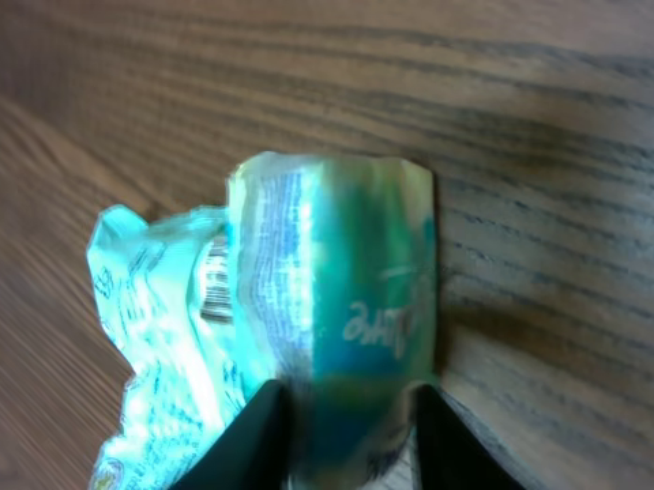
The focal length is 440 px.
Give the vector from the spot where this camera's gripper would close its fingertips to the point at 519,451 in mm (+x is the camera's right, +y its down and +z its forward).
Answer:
(43, 20, 17)

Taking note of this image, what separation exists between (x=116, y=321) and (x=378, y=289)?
0.304ft

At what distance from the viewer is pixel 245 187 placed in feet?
0.284

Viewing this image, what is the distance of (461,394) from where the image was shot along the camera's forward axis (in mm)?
118

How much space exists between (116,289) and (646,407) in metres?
0.145

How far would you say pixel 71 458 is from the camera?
19.9 cm

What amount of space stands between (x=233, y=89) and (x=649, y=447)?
0.500 ft

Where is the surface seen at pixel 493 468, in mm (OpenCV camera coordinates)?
(23, 31, 60)

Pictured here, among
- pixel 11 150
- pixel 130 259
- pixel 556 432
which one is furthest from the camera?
pixel 11 150

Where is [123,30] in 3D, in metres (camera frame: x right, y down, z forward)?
(-0.074, -0.079, 0.167)

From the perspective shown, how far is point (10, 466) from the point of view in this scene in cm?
22.2

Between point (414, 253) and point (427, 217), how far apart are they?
0.017m

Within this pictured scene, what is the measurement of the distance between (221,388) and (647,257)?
109mm

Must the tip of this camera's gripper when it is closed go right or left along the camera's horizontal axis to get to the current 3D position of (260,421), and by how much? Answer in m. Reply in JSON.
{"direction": "left", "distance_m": 0.019}

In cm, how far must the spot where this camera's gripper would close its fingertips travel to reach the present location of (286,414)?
1.7

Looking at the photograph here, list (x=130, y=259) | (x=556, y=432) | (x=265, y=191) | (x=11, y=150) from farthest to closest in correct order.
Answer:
(x=11, y=150) > (x=130, y=259) > (x=556, y=432) > (x=265, y=191)

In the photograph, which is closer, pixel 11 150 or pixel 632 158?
pixel 632 158

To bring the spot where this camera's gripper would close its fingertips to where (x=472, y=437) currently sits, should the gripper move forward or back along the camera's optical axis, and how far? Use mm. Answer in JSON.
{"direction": "back", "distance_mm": 27}

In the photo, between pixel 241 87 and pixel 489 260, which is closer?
pixel 489 260

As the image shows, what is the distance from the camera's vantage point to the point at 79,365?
7.57 inches

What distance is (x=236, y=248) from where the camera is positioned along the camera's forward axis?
0.089 m

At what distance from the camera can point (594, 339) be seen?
102 mm

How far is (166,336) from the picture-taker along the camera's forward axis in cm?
12.6

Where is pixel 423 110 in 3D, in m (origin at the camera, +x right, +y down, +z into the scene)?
(0.026, -0.036, 0.117)

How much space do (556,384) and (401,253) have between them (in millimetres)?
57

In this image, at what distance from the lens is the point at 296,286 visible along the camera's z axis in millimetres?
80
